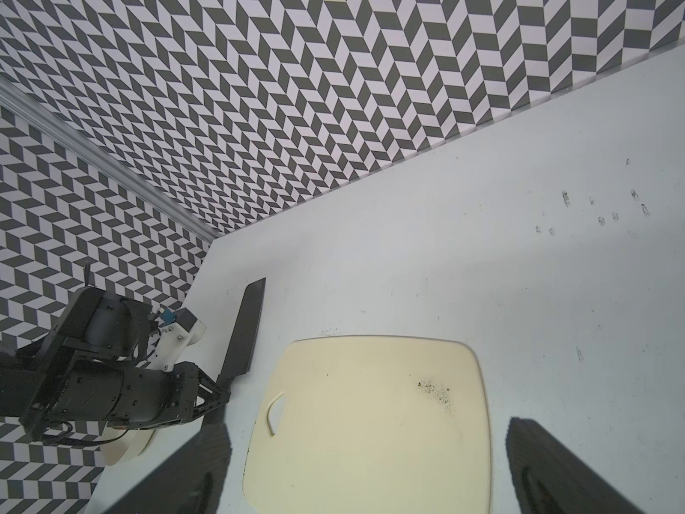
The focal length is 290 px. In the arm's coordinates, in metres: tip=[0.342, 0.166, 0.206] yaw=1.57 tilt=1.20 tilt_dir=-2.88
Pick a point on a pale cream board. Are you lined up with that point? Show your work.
Pale cream board: at (369, 401)
Going straight down, the gripper lands at: (476, 472)
Error right in the image ≈ -0.091 m
Error up in the image ≈ 0.061 m
Image right, in the arm's axes = (cos(yaw), sin(yaw)) = (cos(1.57), sin(1.57)) = (0.001, 1.000)
Image up, in the arm's axes = (-sin(yaw), cos(yaw)) = (-1.000, 0.001)
Move = error right · image right + error up · image up = -0.091 · (0.001, 1.000) + 0.061 · (-1.000, 0.001) = (-0.061, -0.091) m
Goal = tip + move = (0.342, 0.166) + (-0.061, -0.091) = (0.281, 0.075) m
Length of the move = √((-0.061)² + (-0.091)²) = 0.110 m
Lined up (within 0.02 m)? 0.110 ≥ 0.02, so no
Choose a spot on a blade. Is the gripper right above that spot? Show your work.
Blade: at (245, 328)
Going straight down, the gripper lands at: (476, 472)
Error right in the image ≈ -0.330 m
Error up in the image ≈ 0.203 m
Image right, in the arm's axes = (cos(yaw), sin(yaw)) = (cos(1.57), sin(1.57)) = (0.001, 1.000)
Image up, in the arm's axes = (-sin(yaw), cos(yaw)) = (-1.000, 0.001)
Move = error right · image right + error up · image up = -0.330 · (0.001, 1.000) + 0.203 · (-1.000, 0.001) = (-0.203, -0.330) m
Goal = tip + move = (0.342, 0.166) + (-0.203, -0.330) = (0.139, -0.164) m
Length of the move = √((-0.203)² + (-0.330)²) = 0.387 m
Lined up (within 0.02 m)? 0.387 ≥ 0.02, so no
